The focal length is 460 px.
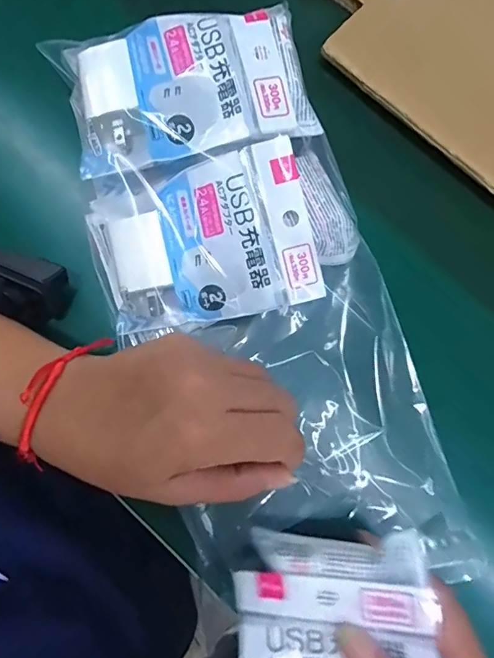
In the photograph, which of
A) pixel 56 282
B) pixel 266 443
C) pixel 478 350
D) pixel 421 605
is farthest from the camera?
pixel 478 350

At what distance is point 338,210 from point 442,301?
120 mm

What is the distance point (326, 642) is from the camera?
25.3cm

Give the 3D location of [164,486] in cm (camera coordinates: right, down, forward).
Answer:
(-3.9, 7.3, 21.8)

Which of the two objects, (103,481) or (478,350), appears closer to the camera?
(103,481)

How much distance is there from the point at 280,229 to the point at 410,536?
183mm

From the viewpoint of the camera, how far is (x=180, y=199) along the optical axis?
270 millimetres

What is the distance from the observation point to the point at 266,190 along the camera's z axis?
26.7cm

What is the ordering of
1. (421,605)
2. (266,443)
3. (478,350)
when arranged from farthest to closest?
(478,350)
(421,605)
(266,443)

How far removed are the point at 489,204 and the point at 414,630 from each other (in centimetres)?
26.1

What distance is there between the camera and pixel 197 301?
278 millimetres

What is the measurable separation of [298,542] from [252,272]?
154 mm

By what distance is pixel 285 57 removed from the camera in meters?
0.267

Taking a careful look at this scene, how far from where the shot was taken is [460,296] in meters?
0.348

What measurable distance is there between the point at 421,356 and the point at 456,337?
0.028 m

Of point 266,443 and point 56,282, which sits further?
point 56,282

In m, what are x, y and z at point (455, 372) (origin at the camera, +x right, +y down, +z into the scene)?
(0.157, 0.032, 0.367)

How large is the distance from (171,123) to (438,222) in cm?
20.2

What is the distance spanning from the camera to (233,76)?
260 millimetres

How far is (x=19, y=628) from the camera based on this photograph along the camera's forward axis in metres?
0.211

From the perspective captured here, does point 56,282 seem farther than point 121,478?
Yes

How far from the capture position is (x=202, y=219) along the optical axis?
0.902ft

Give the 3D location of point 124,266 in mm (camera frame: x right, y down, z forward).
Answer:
(-75, -39, 272)
